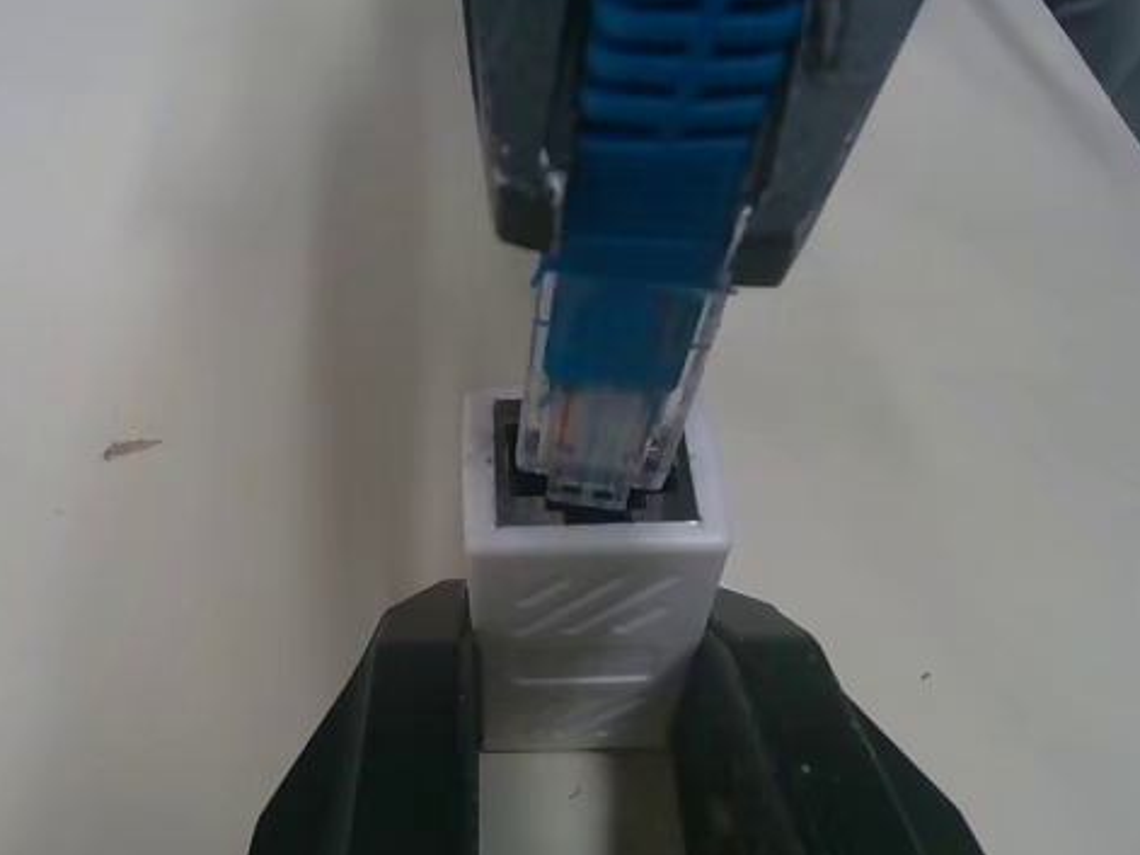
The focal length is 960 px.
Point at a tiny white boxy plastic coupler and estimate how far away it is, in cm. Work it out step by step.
Position in the image: (594, 601)
Edges: (468, 571), (722, 571)
Size in pixels = 722 - 468 = 254 px
True size ≈ 2.0 cm
Distance = focal length · true size / size in pixels = 960 · 2.0 / 254 = 7.6 cm
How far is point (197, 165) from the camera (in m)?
0.159
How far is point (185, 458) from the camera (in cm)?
12.0
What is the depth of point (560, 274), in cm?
6.4
